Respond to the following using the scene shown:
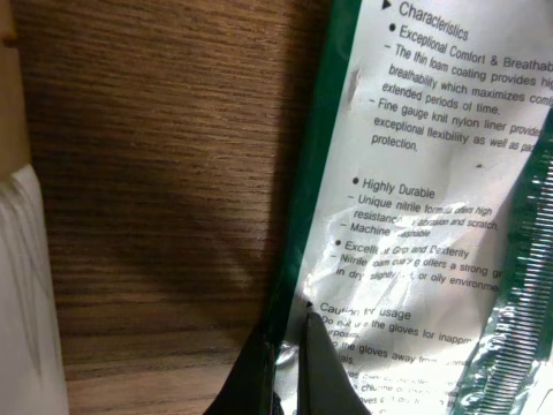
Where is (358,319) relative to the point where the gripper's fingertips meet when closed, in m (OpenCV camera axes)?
(0.022, -0.005, 0.002)

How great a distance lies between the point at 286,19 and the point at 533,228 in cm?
8.3

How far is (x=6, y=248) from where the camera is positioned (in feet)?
0.16

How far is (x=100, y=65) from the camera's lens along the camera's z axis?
0.07m

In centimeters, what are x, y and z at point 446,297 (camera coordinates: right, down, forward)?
(4.6, 2.5, 10.2)

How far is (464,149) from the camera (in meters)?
0.09

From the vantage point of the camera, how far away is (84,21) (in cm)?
7.2

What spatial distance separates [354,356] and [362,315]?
0.01 metres

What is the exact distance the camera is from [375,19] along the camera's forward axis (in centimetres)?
8.0

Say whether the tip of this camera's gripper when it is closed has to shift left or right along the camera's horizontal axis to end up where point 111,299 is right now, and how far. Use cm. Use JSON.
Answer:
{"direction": "left", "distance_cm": 3.7}

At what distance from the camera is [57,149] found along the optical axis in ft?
0.25

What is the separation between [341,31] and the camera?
81mm

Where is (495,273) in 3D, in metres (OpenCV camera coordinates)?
(0.060, 0.018, 0.101)

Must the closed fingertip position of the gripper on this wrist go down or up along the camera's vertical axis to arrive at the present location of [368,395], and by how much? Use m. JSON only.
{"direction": "down", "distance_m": 0.019}

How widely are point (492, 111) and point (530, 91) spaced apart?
0.01 metres

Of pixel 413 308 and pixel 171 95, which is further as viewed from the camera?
pixel 413 308

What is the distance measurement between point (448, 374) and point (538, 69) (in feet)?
0.27

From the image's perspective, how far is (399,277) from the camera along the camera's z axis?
98 mm

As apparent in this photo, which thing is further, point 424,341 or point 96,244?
point 424,341

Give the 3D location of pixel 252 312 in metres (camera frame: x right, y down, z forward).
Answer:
(-0.006, 0.027, 0.095)

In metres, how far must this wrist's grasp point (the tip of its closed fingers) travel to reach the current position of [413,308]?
0.04

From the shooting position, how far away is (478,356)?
0.344ft

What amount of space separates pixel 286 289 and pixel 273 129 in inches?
1.53

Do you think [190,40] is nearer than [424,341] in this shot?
Yes

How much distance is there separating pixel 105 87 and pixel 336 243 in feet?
0.20
